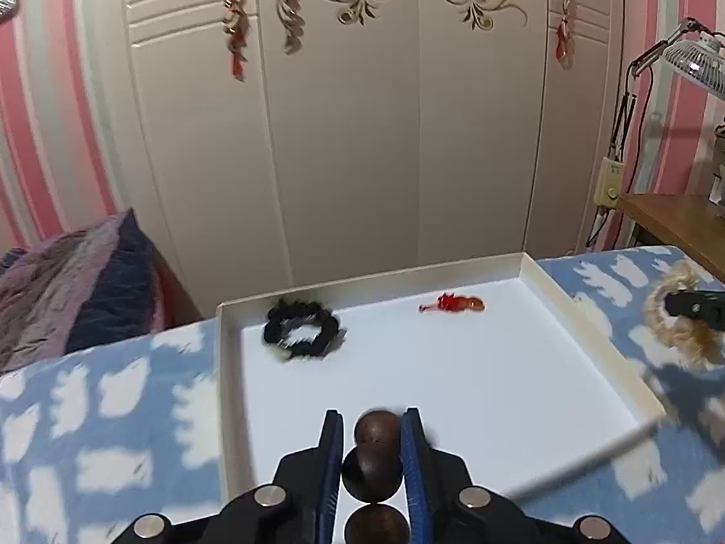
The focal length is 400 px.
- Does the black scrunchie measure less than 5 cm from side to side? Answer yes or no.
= no
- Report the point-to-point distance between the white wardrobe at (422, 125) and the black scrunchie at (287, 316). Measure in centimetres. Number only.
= 84.5
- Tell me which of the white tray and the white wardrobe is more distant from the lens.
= white wardrobe
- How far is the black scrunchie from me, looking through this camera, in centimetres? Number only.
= 35.8
